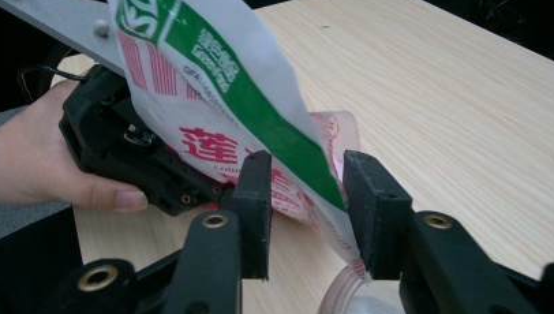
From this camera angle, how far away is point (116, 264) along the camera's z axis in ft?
0.203

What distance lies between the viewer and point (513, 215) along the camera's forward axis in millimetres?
248

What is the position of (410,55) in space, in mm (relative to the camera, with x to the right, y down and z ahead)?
(185, -141, 406)

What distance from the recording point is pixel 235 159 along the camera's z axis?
151 mm

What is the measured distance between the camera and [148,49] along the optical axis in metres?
0.109

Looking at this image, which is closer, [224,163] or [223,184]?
[224,163]

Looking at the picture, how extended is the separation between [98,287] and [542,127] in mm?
418

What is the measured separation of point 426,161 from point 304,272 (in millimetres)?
162

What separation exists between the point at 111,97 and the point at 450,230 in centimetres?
15.4

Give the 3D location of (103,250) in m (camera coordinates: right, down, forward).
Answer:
(-0.133, 0.072, 0.227)

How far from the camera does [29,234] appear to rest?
332 millimetres

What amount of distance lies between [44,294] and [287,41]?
40.6 cm

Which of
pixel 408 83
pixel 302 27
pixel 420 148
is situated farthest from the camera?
pixel 302 27

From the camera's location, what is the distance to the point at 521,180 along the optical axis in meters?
0.270

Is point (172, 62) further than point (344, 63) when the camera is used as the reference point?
No

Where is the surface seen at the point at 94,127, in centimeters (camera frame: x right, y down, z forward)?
(-9.5, -1.5, 15.5)

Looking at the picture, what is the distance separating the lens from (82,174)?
168mm

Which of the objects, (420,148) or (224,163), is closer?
(224,163)

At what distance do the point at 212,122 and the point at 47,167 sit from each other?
0.360 ft

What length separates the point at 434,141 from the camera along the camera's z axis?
302mm

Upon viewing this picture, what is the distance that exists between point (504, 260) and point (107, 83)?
0.956 ft

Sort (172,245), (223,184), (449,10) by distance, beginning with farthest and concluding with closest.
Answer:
(449,10), (172,245), (223,184)

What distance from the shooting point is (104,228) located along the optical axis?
0.786 feet
